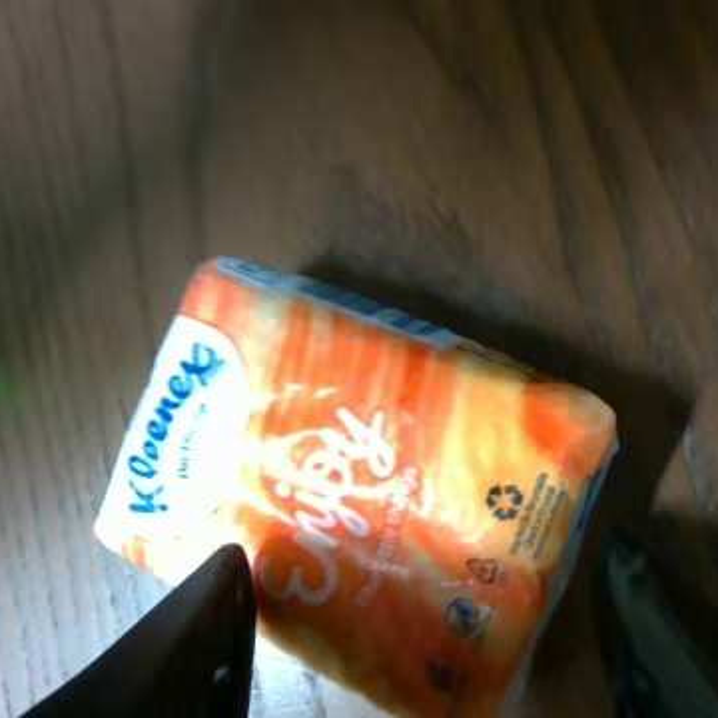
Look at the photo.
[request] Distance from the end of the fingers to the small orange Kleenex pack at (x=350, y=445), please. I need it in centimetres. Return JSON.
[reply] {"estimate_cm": 2.3}
